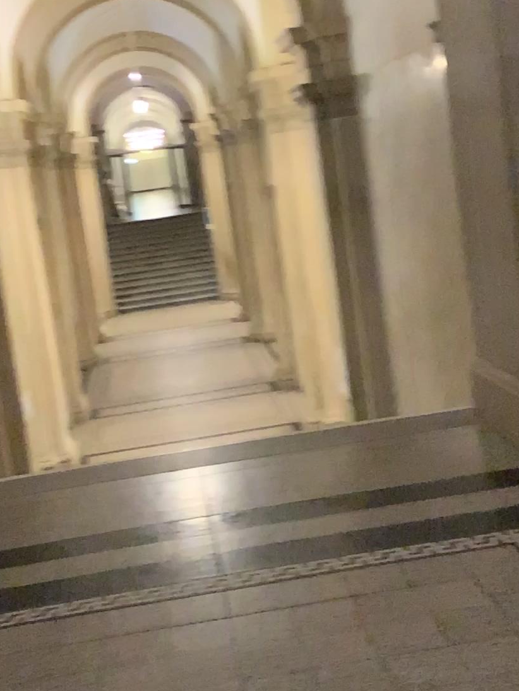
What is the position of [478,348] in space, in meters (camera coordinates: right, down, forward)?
(1.04, 0.01, 4.86)

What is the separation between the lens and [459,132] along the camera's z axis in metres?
4.46

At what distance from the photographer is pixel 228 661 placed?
302 cm

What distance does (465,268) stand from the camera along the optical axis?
480 cm

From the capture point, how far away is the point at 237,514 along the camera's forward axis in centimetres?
421

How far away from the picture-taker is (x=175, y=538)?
13.3ft

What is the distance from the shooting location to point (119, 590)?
3622 mm

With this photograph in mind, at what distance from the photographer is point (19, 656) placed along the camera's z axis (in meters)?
3.22

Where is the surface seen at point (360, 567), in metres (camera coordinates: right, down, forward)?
(0.35, 0.76, 3.56)

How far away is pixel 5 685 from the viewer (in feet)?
10.0

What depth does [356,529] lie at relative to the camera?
3903mm
